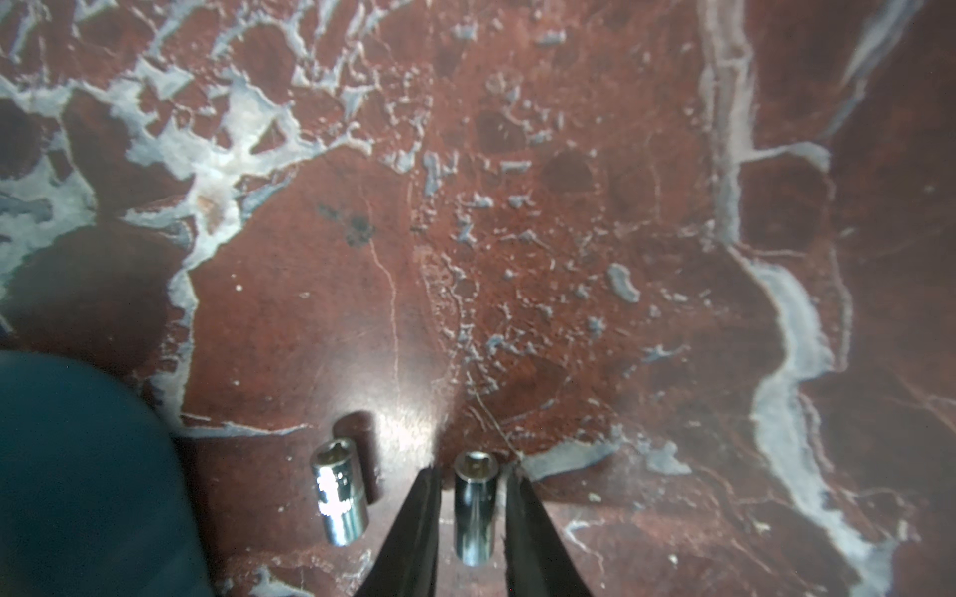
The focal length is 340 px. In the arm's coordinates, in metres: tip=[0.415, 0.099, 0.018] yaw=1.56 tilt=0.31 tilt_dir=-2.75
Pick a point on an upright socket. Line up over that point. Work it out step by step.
Upright socket: pixel (475, 511)
Where the gripper would land: (472, 485)
Offset right in the picture ≈ 0.001 m
Offset up in the picture ≈ -0.002 m
Picture right, in the arm's axes = (cos(yaw), sin(yaw)) = (cos(1.56), sin(1.56)) = (0.011, 1.000)
Picture up, in the arm's axes = (-sin(yaw), cos(yaw)) = (-1.000, 0.011)
Move = offset right * picture right + offset up * picture up = 0.001 * (0.011, 1.000) + (-0.002) * (-1.000, 0.011) = (0.002, 0.001) m
New position = tip + move = (0.415, 0.099) + (0.002, 0.001) = (0.417, 0.100) m
Length of the move = sqrt(0.002^2 + 0.001^2) = 0.002 m
Lined up already (within 0.02 m)? 0.002 < 0.02, so yes
